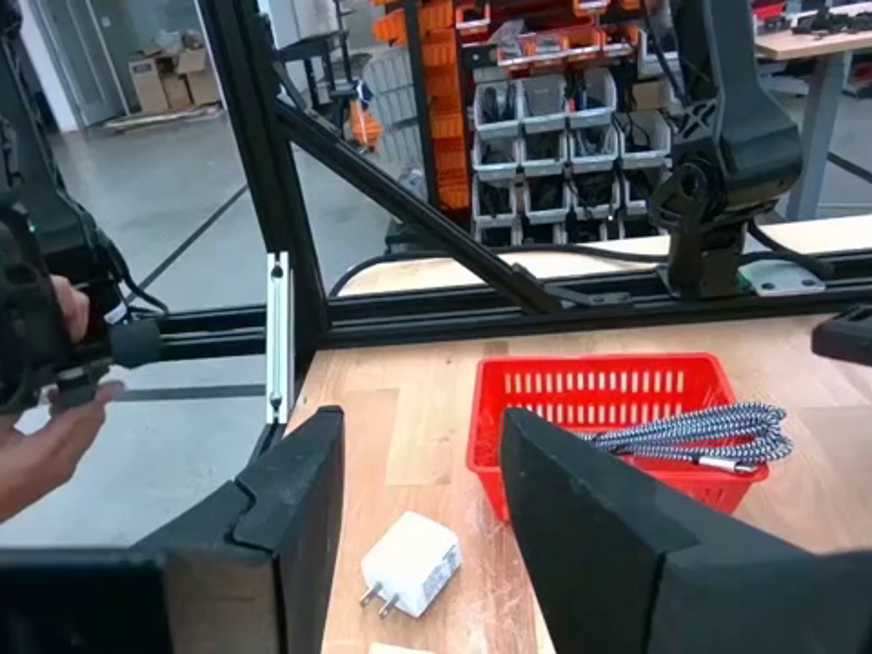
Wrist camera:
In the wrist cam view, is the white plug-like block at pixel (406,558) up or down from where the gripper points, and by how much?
17.6 centimetres down
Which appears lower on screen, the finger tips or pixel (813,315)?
the finger tips
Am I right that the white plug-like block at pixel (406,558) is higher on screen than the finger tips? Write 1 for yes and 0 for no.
0
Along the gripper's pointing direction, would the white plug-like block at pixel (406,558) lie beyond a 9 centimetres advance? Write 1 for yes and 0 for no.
1
